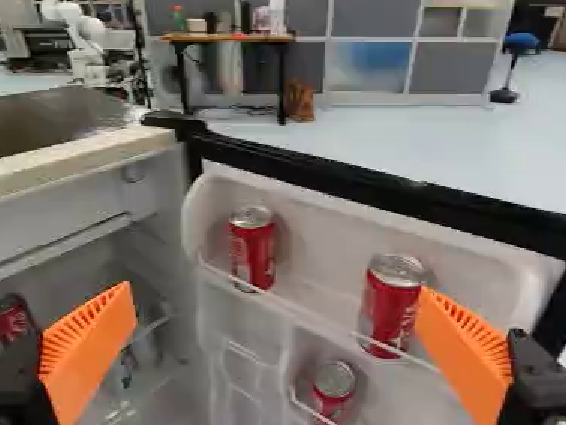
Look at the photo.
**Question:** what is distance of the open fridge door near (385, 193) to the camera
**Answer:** 0.358 meters

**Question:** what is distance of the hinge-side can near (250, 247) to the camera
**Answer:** 0.424 meters

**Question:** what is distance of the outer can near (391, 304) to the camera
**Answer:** 0.354 meters

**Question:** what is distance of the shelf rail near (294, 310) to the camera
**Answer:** 0.430 meters

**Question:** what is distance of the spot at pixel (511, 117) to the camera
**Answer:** 3.536 meters

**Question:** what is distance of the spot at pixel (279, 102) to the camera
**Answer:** 3.288 meters

